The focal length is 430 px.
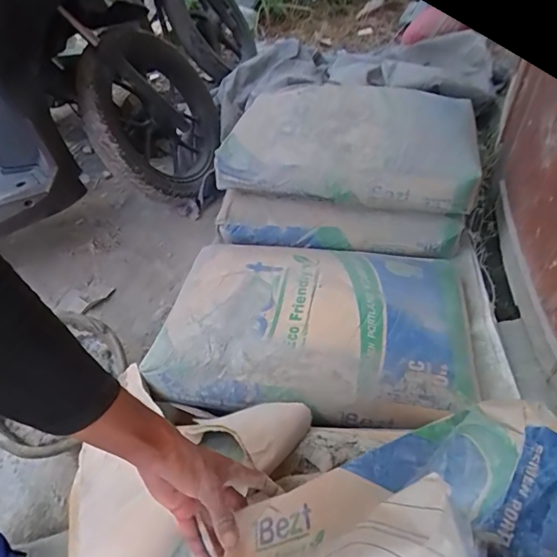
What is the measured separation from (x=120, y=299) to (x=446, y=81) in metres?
1.062

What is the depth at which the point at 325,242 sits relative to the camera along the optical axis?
3.323 feet

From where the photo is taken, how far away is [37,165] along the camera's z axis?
1.055 metres

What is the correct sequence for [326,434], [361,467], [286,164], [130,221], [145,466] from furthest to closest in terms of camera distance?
[130,221], [286,164], [326,434], [145,466], [361,467]

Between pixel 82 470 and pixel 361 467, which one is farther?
pixel 82 470

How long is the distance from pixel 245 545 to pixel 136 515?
0.273 metres

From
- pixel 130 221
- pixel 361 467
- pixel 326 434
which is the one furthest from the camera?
pixel 130 221

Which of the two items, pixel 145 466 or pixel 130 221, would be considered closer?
pixel 145 466

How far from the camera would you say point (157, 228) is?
1285mm

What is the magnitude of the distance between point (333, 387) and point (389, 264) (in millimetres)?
341

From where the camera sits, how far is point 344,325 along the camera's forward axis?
766mm

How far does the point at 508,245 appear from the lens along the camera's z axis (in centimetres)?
94.7

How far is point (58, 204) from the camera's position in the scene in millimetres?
1132

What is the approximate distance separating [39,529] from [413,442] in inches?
31.51

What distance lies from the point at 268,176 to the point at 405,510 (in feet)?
2.530

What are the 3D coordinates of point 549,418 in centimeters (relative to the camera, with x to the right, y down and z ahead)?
(25.3, 13.1, 40.1)

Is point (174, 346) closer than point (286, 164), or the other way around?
point (174, 346)

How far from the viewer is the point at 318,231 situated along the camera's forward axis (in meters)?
1.003

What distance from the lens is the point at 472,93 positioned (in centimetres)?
122.8

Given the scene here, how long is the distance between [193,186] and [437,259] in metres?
0.744

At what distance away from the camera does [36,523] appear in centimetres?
83.6

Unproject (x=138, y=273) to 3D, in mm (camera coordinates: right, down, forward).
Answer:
(-402, -13, 1235)

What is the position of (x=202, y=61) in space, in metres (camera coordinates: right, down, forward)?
(-0.289, -0.822, 1.625)
